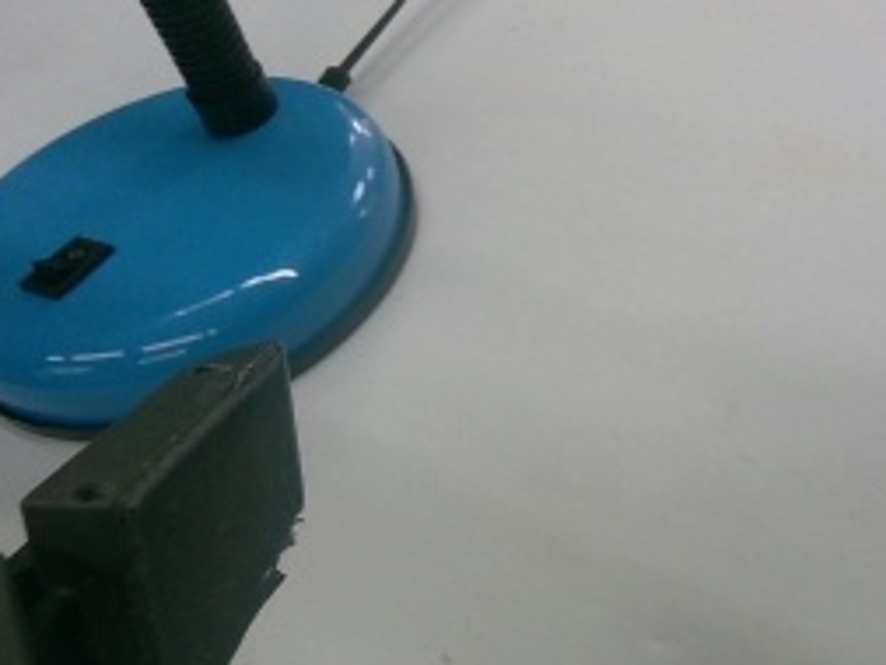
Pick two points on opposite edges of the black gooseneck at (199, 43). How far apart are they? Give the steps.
Physical size ≈ 2.1 cm
Edge pixels: (171, 58), (237, 25)
Size in the image = √((237 - 171)² + (58 - 25)²) = 74 px
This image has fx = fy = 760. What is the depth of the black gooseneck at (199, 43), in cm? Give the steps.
Distance from the camera = focal length · physical size / size in the image = 760 · 2.1 / 74 = 21.6 cm
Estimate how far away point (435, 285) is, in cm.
21.6
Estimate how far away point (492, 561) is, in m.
0.160
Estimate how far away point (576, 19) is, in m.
0.302
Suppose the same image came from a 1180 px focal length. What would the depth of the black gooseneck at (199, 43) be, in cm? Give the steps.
Distance from the camera = focal length · physical size / size in the image = 1180 · 2.1 / 74 = 33.5 cm
